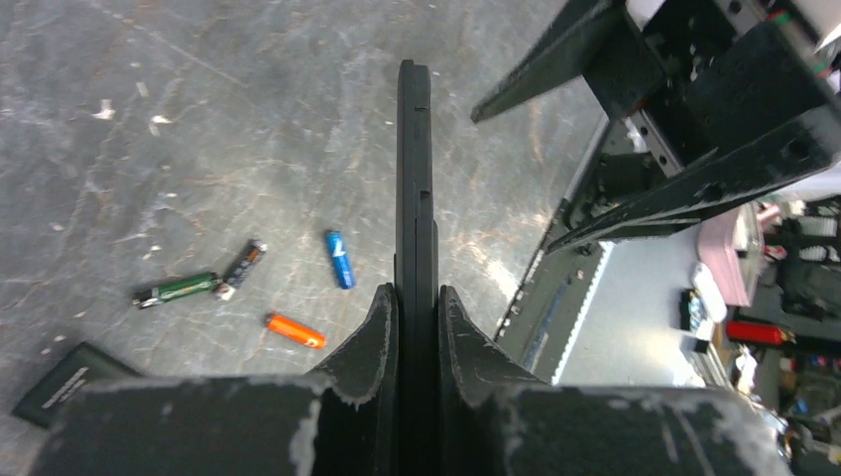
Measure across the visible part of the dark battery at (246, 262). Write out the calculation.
Physical size: about 4.2 cm
Edge pixels: (219, 298), (262, 242)
Size in the image = sqrt((262 - 219)^2 + (298 - 242)^2) = 71 px
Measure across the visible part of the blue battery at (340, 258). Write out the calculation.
Physical size: about 4.3 cm
Edge pixels: (332, 231), (349, 288)
Size in the image = sqrt((349 - 332)^2 + (288 - 231)^2) = 59 px
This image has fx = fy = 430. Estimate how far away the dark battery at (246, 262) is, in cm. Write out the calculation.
Distance from the camera = focal length * physical size / size in the image = 430 * 4.2 / 71 = 25.4 cm
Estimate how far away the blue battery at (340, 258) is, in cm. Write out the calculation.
Distance from the camera = focal length * physical size / size in the image = 430 * 4.3 / 59 = 31.3 cm
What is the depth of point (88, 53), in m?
0.218
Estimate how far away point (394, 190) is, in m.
0.347
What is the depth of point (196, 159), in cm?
25.3
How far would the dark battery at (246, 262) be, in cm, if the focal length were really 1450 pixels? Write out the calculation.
Distance from the camera = focal length * physical size / size in the image = 1450 * 4.2 / 71 = 85.8 cm
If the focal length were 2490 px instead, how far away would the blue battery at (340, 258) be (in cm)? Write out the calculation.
Distance from the camera = focal length * physical size / size in the image = 2490 * 4.3 / 59 = 181.5 cm
